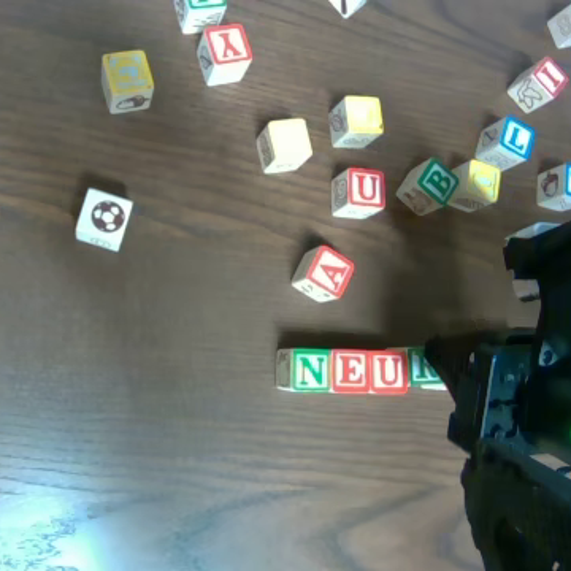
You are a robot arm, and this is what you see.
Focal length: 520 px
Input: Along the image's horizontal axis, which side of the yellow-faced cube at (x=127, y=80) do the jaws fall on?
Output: right
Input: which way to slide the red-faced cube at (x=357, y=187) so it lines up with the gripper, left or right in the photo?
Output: left
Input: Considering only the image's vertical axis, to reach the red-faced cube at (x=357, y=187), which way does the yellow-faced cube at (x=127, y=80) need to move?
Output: down
